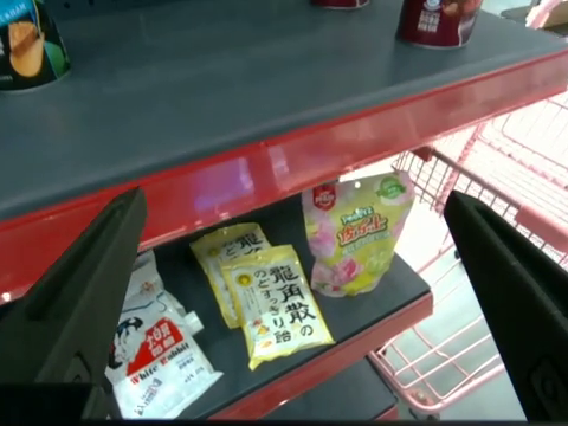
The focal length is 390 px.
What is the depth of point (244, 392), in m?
0.541
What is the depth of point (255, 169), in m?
0.249
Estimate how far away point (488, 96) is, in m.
0.327
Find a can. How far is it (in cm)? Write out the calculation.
Position in the image: (437, 21)
Opposite edges: (399, 24), (473, 24)
Apparent span = 473 − 399 = 74 px
Real span ≈ 6.2 cm
Depth = focal length × real span ÷ apparent span = 390 × 6.2 ÷ 74 = 32.7 cm
